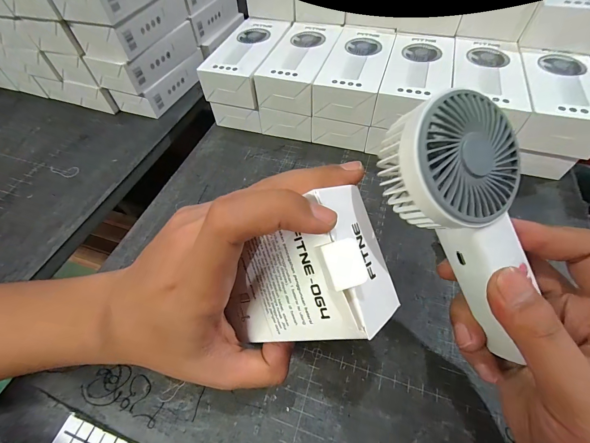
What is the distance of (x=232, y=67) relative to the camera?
32.7cm

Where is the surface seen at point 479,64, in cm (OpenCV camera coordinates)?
(20.1, -17.1, 30.6)

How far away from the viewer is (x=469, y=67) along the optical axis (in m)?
0.304

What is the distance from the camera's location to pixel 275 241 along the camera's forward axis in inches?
5.66

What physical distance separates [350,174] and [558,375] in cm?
12.3

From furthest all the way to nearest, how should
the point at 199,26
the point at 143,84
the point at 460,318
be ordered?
1. the point at 199,26
2. the point at 143,84
3. the point at 460,318

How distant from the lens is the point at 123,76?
1.185 ft

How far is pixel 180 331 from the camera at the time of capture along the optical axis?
0.462ft

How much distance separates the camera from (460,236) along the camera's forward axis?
140 mm

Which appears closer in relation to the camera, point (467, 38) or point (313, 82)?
point (313, 82)

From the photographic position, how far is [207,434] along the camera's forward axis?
0.645 ft

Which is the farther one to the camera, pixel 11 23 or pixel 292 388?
pixel 11 23

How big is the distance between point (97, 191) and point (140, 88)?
151 millimetres

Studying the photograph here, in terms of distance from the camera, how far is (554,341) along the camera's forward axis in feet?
0.391

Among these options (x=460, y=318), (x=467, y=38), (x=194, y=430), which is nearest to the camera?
(x=460, y=318)

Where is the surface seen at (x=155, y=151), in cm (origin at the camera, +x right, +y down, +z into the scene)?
(-18.9, -9.5, 38.1)

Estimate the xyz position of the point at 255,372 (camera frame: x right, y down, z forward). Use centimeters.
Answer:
(-2.2, 8.4, 15.6)

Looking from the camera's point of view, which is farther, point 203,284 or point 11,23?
point 11,23

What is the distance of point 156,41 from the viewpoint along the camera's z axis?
0.380m

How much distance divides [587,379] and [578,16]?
37.0 cm

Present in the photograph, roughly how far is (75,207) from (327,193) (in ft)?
1.066

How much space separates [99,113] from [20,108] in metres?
0.139

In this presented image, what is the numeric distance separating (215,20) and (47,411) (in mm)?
552
